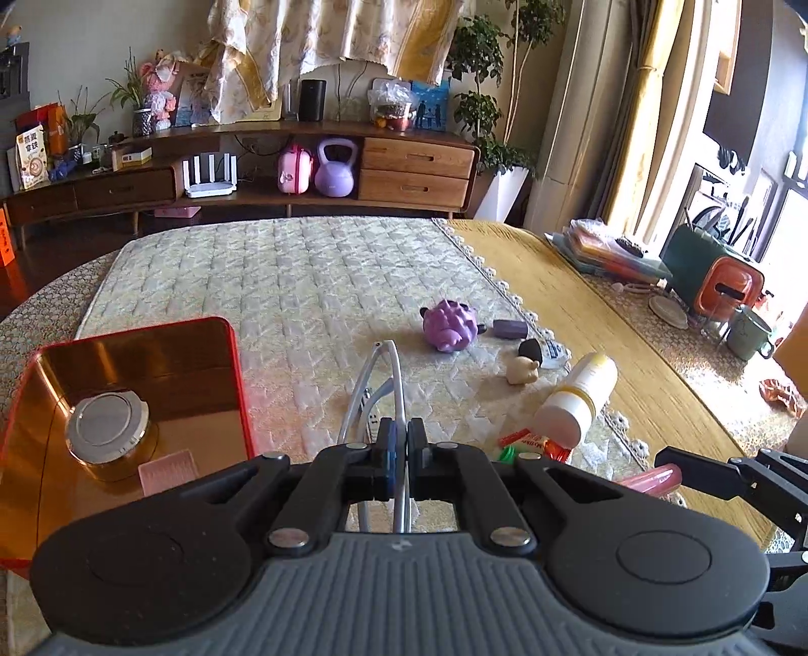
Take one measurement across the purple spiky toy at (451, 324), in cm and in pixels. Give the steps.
Actual size ~ 5.1 cm
Endpoints: (424, 335), (475, 315)
Size in the image = sqrt((475 - 424)**2 + (335 - 315)**2) = 55 px
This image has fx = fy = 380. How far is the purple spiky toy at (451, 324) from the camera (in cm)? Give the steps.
Distance from the camera = focal length * actual size / size in the image = 380 * 5.1 / 55 = 35.2 cm
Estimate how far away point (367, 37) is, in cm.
127.4
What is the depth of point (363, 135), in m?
1.43
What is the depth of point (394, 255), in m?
0.51
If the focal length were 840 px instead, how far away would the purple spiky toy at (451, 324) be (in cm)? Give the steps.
Distance from the camera = focal length * actual size / size in the image = 840 * 5.1 / 55 = 77.9 cm
